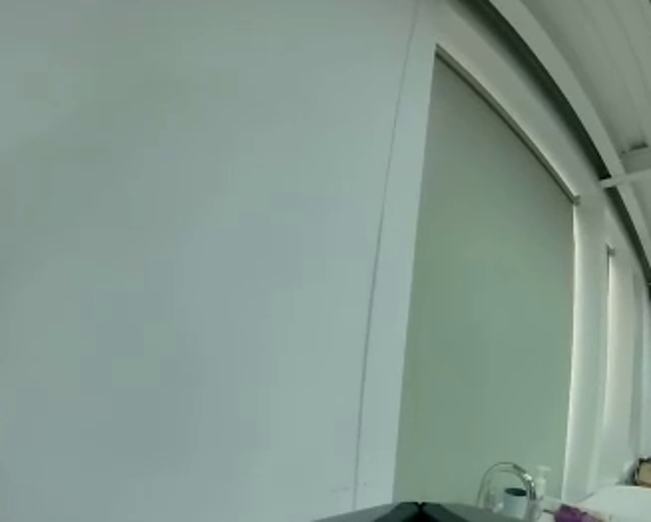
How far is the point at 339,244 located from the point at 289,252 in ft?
0.314

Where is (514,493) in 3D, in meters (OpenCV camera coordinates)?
(0.504, 0.642, 0.554)

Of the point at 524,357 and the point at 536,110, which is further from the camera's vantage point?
the point at 536,110

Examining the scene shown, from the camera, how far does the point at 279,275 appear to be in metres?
0.504

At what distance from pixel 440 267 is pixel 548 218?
1041 millimetres

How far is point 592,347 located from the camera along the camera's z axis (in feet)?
4.139

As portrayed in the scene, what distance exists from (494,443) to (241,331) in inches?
39.29

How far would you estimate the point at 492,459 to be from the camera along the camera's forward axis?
819 mm

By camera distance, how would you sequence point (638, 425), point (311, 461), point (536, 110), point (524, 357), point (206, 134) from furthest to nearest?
point (638, 425), point (536, 110), point (524, 357), point (206, 134), point (311, 461)

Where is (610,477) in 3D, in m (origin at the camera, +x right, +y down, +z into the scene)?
(2.197, 1.621, 1.226)

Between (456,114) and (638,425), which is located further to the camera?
(638,425)

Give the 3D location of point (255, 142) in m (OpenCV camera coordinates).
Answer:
(-0.120, -0.199, 0.539)

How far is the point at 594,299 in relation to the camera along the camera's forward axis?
136.7cm

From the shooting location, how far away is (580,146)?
1489 mm

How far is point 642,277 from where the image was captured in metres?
2.212

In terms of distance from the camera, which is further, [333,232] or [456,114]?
[456,114]

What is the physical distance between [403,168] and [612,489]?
7.524ft

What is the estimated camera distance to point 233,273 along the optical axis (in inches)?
18.69

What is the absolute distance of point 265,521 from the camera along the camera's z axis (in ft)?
1.241

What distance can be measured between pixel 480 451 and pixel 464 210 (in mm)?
886

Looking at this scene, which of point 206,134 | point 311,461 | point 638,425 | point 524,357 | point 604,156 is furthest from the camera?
point 638,425

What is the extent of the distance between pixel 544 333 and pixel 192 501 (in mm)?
1499

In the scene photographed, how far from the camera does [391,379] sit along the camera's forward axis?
0.542 metres
